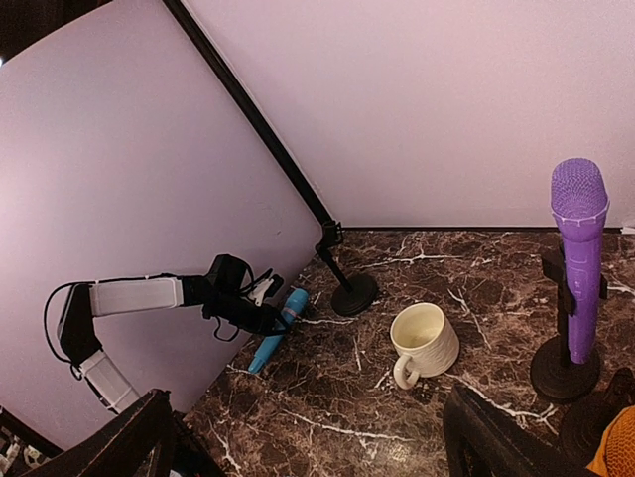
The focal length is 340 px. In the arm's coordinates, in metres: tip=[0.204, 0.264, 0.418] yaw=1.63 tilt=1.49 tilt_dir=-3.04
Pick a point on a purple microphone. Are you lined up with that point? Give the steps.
Purple microphone: at (578, 193)
Spot straight below the gripper: below the picture
Error right in the picture ~ 0.173 m
Error up in the picture ~ 0.119 m
Picture right, in the arm's axes = (cos(yaw), sin(yaw)) = (cos(1.63), sin(1.63)) = (-0.059, 0.998)
Picture up, in the arm's axes = (-sin(yaw), cos(yaw)) = (-0.998, -0.059)
Move = error right * picture right + error up * picture up = 0.173 * (-0.059, 0.998) + 0.119 * (-0.998, -0.059) = (-0.129, 0.166) m
Goal = tip + move = (0.204, 0.264) + (-0.129, 0.166) = (0.075, 0.430) m
Length of the move = sqrt((-0.129)**2 + 0.166**2) = 0.210 m
Lined up (within 0.02 m)? 0.210 >= 0.02, so no
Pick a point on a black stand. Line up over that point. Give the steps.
Black stand: at (561, 382)
Spot straight below the gripper: below the picture
Error right in the picture ~ 0.167 m
Error up in the picture ~ 0.147 m
Picture right, in the arm's axes = (cos(yaw), sin(yaw)) = (cos(1.63), sin(1.63)) = (-0.059, 0.998)
Picture up, in the arm's axes = (-sin(yaw), cos(yaw)) = (-0.998, -0.059)
Move = error right * picture right + error up * picture up = 0.167 * (-0.059, 0.998) + 0.147 * (-0.998, -0.059) = (-0.157, 0.158) m
Goal = tip + move = (0.204, 0.264) + (-0.157, 0.158) = (0.047, 0.422) m
Length of the move = sqrt((-0.157)**2 + 0.158**2) = 0.223 m
Lined up to begin with (within 0.02 m)? 0.223 >= 0.02, so no
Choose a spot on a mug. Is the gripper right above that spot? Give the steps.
Mug: at (438, 352)
Spot straight below the gripper: below the picture
Error right in the picture ~ 0.018 m
Error up in the picture ~ 0.264 m
Picture right, in the arm's axes = (cos(yaw), sin(yaw)) = (cos(1.63), sin(1.63)) = (-0.059, 0.998)
Picture up, in the arm's axes = (-sin(yaw), cos(yaw)) = (-0.998, -0.059)
Move = error right * picture right + error up * picture up = 0.018 * (-0.059, 0.998) + 0.264 * (-0.998, -0.059) = (-0.265, 0.002) m
Goal = tip + move = (0.204, 0.264) + (-0.265, 0.002) = (-0.061, 0.266) m
Length of the move = sqrt((-0.265)**2 + 0.002**2) = 0.265 m
Lined up (within 0.02 m)? 0.265 >= 0.02, so no
